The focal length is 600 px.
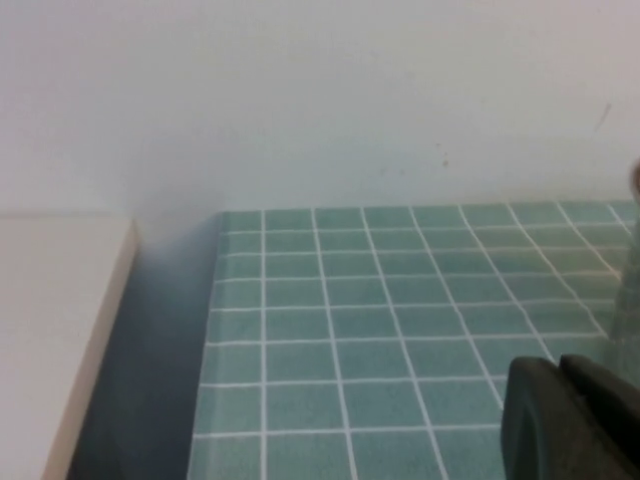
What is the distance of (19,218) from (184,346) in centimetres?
22.3

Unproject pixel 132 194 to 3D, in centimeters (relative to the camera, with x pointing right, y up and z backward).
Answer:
(-18.5, 4.5, -60.2)

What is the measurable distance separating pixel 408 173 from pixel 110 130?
0.959 feet

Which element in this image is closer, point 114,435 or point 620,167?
point 620,167

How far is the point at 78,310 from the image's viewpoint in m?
0.48

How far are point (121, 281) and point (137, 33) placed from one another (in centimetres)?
21.8

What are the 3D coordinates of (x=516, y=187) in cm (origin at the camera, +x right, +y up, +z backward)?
(20.5, 5.5, -64.0)

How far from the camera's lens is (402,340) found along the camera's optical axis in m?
0.44

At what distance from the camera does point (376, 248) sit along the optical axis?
1.839 feet

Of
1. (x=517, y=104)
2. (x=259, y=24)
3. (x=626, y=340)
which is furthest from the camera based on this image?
(x=517, y=104)

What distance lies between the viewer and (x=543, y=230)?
0.59 metres

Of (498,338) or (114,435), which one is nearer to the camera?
(498,338)

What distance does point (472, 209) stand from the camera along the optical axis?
63.4 cm

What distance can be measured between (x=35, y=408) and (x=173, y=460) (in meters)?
0.44

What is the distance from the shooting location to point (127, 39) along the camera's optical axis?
20.90 inches

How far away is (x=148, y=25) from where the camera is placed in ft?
1.73

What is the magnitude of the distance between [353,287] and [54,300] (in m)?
0.24

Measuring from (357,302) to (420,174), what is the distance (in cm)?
19.6

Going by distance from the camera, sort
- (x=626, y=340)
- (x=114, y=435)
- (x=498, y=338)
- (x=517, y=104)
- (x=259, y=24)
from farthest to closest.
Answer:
(x=114, y=435)
(x=517, y=104)
(x=259, y=24)
(x=498, y=338)
(x=626, y=340)

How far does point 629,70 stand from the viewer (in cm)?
59.2

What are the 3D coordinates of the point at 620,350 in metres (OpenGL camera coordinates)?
(0.197, -0.073, -0.402)

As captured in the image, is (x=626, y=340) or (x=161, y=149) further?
(x=161, y=149)

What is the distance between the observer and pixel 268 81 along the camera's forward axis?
56.1 centimetres
